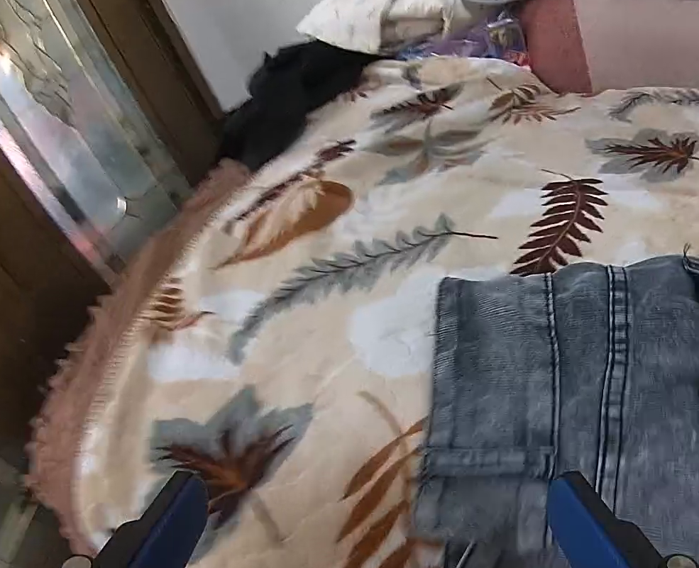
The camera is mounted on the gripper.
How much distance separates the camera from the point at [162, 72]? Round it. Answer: 101 cm
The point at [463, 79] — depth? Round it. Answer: 61 cm
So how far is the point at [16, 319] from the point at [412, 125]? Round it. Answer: 83 cm
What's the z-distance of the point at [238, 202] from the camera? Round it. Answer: 59 cm
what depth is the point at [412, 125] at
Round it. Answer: 57 cm
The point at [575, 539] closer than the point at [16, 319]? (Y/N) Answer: Y
